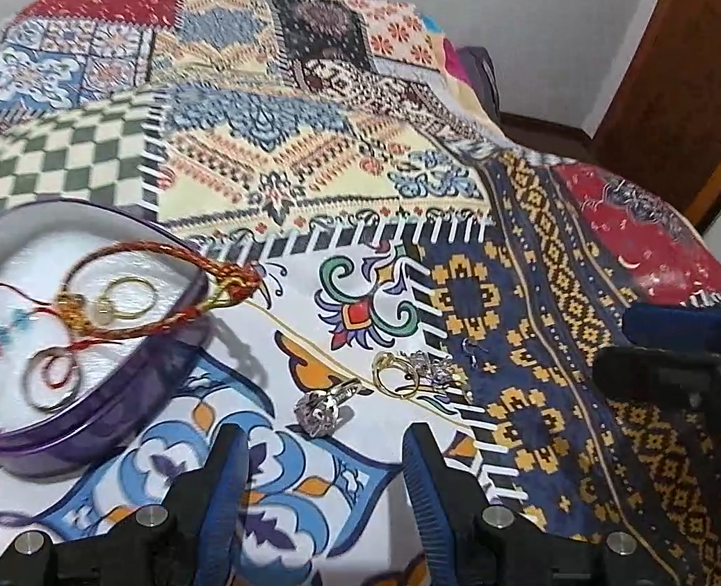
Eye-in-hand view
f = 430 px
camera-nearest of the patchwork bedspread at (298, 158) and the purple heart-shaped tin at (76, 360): the purple heart-shaped tin
